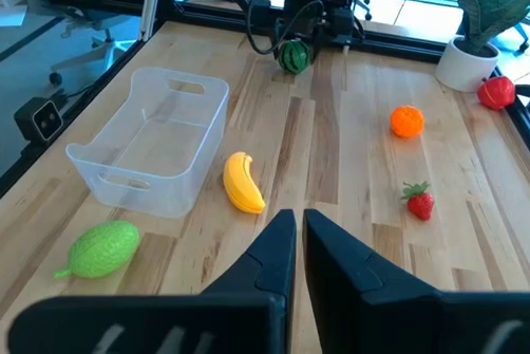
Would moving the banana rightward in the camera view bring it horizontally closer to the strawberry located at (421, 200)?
Yes

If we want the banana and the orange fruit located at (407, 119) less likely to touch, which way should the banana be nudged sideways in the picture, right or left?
Left

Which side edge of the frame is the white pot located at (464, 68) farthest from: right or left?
Left

